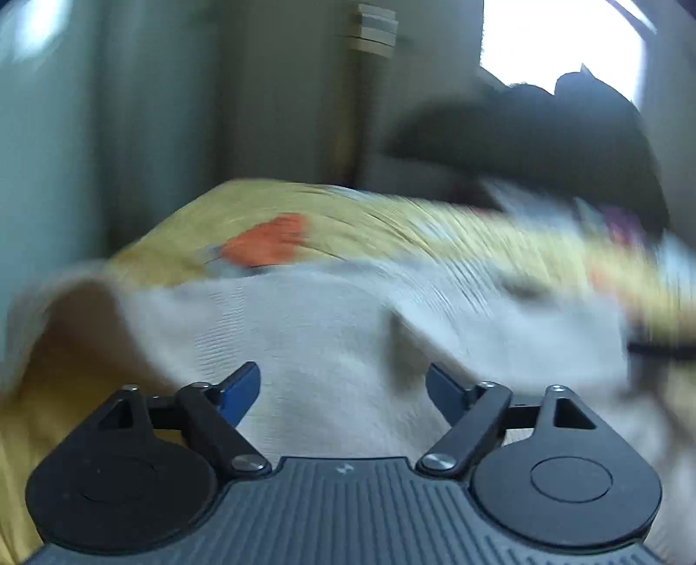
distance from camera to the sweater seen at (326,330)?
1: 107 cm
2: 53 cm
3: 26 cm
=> 3
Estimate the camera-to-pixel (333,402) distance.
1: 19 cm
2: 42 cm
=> 1
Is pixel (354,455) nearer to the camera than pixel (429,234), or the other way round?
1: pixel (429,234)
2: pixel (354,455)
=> 2
